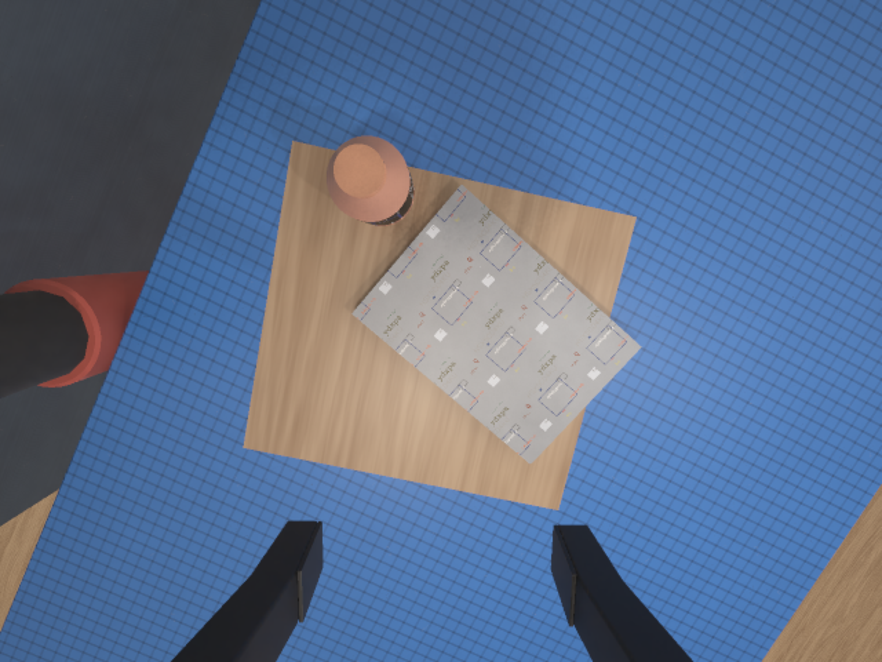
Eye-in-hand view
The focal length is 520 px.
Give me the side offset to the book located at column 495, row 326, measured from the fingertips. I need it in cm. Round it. 5 cm to the right
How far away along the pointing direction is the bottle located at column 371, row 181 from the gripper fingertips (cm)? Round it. 18 cm
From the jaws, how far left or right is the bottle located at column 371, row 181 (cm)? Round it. 4 cm to the left
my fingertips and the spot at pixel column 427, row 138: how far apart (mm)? 344 mm
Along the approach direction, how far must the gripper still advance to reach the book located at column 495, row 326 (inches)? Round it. 11 in
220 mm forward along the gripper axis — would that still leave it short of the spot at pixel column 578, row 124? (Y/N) Y
